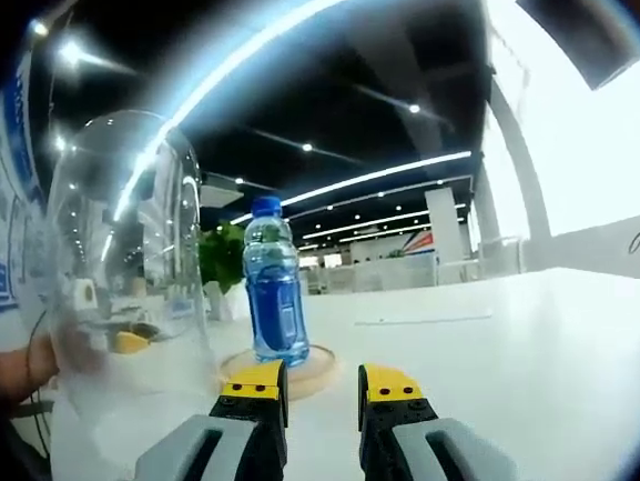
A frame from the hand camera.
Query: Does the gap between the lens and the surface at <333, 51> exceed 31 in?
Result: Yes.
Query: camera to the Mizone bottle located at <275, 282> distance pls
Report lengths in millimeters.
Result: Roughly 253 mm.
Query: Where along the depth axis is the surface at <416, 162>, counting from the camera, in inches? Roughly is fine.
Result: Roughly 155 in.
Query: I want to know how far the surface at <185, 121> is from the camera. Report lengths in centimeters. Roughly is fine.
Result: Roughly 236 cm.
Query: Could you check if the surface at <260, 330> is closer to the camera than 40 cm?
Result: Yes.
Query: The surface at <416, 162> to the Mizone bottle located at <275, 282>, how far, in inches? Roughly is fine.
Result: Roughly 173 in.
